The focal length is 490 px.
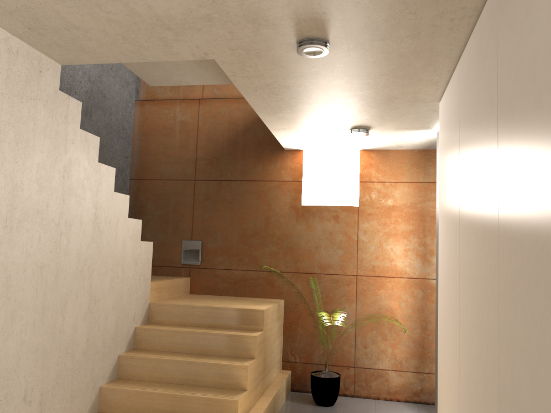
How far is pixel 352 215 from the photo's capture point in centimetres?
511

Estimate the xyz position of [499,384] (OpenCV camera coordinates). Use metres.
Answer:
(0.81, 0.64, 1.78)

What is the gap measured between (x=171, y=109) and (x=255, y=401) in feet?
10.9

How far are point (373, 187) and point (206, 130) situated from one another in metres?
1.95

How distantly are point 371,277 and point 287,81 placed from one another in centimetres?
254

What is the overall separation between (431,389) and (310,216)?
2.07m

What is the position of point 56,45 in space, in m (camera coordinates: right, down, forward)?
(-1.24, -0.91, 2.76)

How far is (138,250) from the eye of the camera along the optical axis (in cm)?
414

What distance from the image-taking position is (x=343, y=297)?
5.04 metres

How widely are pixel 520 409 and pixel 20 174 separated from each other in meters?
2.61

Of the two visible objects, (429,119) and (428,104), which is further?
(429,119)

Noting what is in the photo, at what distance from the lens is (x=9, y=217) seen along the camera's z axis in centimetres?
264

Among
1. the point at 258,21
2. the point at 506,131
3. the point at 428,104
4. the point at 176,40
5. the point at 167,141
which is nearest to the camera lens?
the point at 506,131

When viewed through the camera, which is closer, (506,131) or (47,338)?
(506,131)

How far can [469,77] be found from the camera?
7.93ft

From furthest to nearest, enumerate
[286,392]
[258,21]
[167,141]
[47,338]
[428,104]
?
1. [167,141]
2. [286,392]
3. [428,104]
4. [47,338]
5. [258,21]

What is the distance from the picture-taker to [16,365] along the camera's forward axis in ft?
8.93

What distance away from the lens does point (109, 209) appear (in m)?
3.66

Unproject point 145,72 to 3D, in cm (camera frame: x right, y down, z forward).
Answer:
(-106, -109, 397)

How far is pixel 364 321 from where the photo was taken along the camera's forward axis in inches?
196

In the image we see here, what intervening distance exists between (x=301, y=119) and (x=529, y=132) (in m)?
2.71

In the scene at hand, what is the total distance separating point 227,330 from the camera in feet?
13.6
